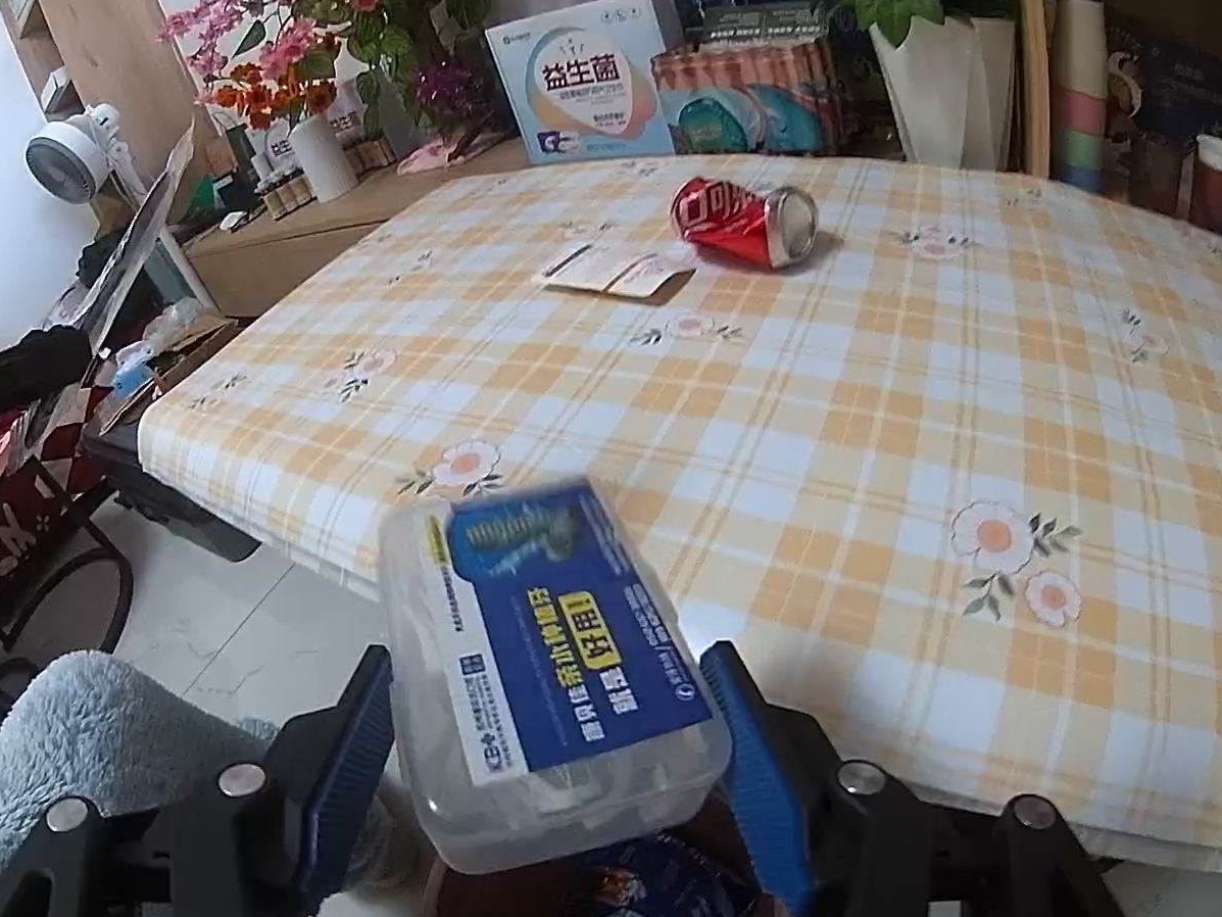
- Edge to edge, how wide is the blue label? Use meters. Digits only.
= 0.031
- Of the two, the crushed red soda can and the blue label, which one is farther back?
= crushed red soda can
